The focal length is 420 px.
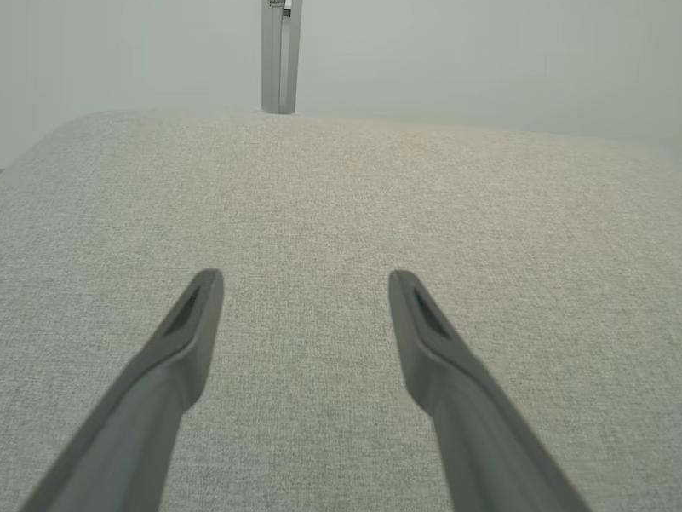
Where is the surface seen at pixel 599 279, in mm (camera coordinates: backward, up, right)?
(-285, -15, 166)

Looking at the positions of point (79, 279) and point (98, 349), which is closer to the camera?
point (98, 349)

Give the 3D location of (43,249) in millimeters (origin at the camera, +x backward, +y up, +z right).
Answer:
(-256, 5, -199)

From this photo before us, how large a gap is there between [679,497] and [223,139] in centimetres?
39.7

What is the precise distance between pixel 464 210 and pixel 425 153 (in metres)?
0.099

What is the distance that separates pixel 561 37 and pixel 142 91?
71.2 centimetres

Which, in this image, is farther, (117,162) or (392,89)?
(392,89)

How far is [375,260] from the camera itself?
0.895ft

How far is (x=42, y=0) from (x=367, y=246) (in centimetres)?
70.2

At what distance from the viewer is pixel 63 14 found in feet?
2.006

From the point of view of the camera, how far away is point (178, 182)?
32.1 centimetres

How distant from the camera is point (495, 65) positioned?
2.421 ft

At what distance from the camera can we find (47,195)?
0.305 meters

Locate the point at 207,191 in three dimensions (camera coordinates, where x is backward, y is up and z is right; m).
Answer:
(-0.313, 0.050, -0.103)

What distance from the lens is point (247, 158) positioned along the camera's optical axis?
0.360m

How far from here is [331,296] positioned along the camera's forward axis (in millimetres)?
248

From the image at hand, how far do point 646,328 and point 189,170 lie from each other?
33.5 centimetres

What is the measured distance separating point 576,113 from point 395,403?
0.783m

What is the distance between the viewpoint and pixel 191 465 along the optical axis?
7.04 inches

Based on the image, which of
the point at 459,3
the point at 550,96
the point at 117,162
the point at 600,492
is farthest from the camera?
the point at 550,96

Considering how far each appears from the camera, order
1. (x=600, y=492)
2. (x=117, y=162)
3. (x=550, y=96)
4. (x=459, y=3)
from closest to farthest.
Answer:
1. (x=600, y=492)
2. (x=117, y=162)
3. (x=459, y=3)
4. (x=550, y=96)

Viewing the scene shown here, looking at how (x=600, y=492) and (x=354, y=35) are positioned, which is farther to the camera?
(x=354, y=35)

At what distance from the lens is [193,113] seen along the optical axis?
0.432 m
